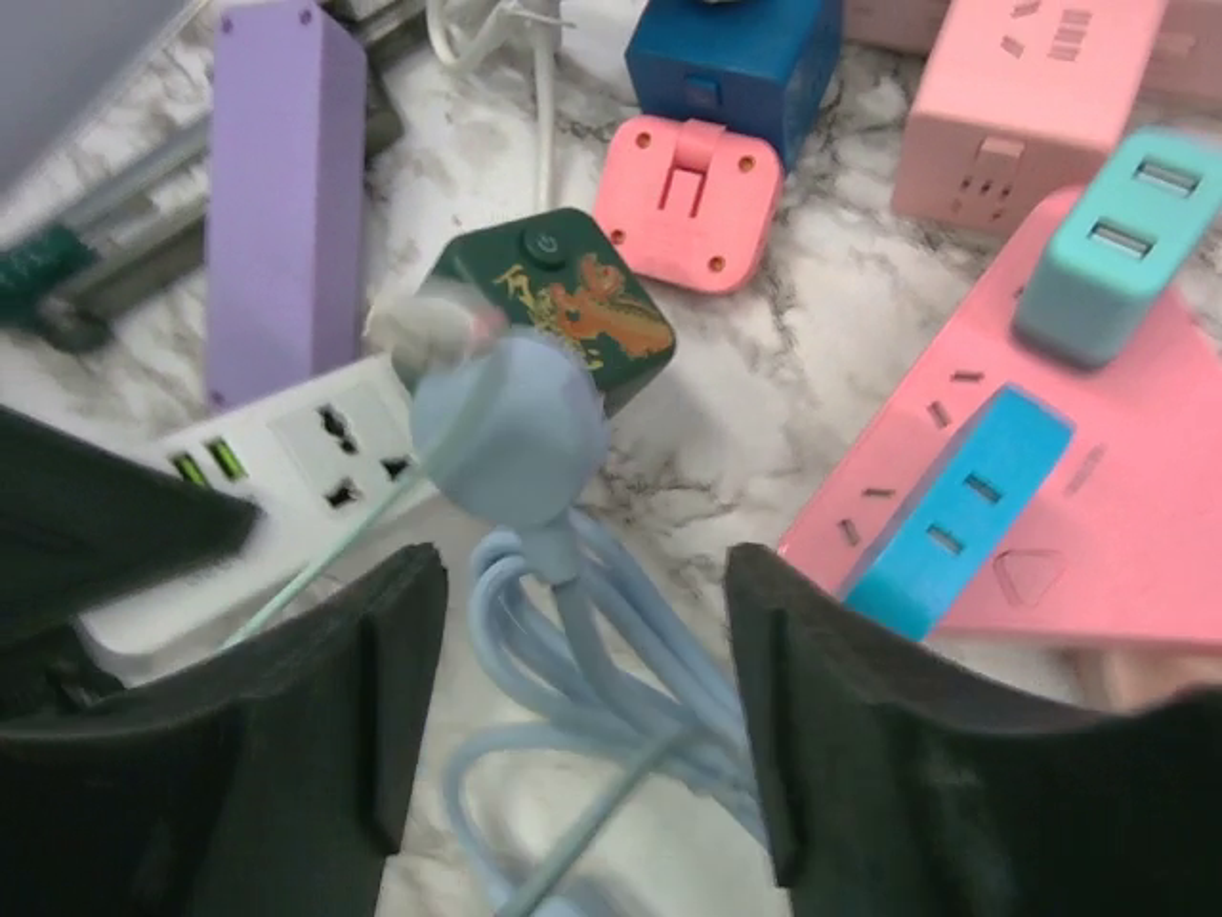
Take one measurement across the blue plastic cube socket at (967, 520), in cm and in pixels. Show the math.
True size ≈ 1.8 cm
Edge pixels: (921, 485), (997, 543)
Size in the image = √((997 - 921)² + (543 - 485)²) = 96 px
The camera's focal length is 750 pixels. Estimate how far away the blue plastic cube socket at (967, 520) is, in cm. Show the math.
Distance from the camera = focal length · true size / size in the image = 750 · 1.8 / 96 = 14.1 cm
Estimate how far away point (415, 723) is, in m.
0.092
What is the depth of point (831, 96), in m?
0.299
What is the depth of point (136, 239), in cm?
33.6
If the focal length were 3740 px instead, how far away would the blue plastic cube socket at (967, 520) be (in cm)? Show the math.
Distance from the camera = focal length · true size / size in the image = 3740 · 1.8 / 96 = 70.1 cm
